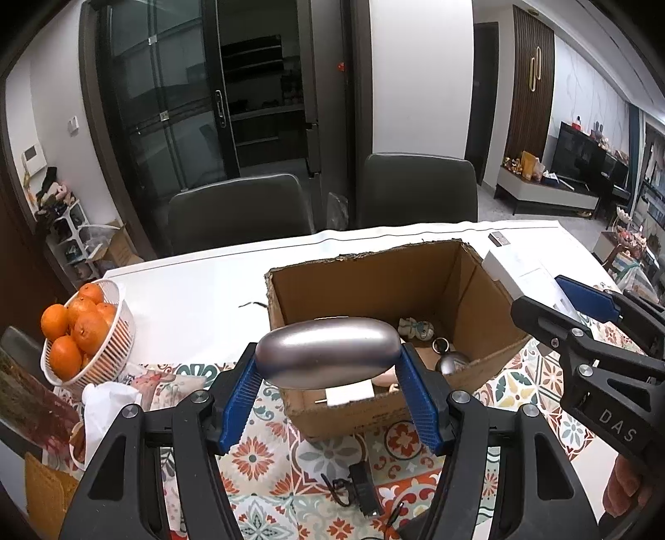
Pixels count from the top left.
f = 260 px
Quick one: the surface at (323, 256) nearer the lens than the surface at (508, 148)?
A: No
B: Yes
B
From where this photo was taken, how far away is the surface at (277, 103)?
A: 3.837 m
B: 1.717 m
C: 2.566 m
C
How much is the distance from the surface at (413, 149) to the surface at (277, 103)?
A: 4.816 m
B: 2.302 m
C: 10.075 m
B
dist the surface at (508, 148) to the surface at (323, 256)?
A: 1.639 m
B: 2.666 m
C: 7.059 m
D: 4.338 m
B
